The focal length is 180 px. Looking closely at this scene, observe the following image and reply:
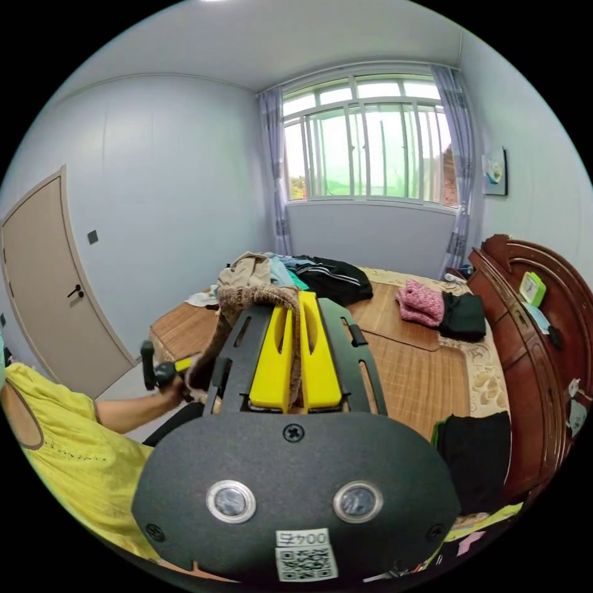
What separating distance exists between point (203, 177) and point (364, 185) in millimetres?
1981

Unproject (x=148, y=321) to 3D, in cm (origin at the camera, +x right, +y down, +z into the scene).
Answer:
(-163.5, 27.0, 153.1)

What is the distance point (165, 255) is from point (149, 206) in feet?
1.831

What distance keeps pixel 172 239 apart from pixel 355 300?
1.906m

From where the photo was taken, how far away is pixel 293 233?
2.700 metres

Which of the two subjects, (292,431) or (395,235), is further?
(395,235)

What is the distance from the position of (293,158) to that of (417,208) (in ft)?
6.175

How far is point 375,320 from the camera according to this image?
1012 millimetres

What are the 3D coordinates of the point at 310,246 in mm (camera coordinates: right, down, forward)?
(217, -769, 2661)

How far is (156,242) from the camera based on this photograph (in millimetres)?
1439

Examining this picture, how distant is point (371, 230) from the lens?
6.848 ft

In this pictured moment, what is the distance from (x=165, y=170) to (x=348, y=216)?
2261mm

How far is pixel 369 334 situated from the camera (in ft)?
3.036

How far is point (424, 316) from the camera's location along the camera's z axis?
2.924 feet

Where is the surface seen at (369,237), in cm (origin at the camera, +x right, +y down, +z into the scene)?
(96.2, -77.2, 213.9)

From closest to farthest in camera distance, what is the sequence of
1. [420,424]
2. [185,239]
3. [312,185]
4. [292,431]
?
1. [292,431]
2. [420,424]
3. [185,239]
4. [312,185]

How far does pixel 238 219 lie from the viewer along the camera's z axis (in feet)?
7.260

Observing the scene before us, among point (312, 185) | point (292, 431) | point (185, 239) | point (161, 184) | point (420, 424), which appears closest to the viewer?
point (292, 431)

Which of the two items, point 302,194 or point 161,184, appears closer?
point 161,184

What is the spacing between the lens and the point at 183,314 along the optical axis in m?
1.257

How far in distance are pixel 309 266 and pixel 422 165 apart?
1.991m

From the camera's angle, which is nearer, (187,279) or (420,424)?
(420,424)

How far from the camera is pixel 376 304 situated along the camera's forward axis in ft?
3.769
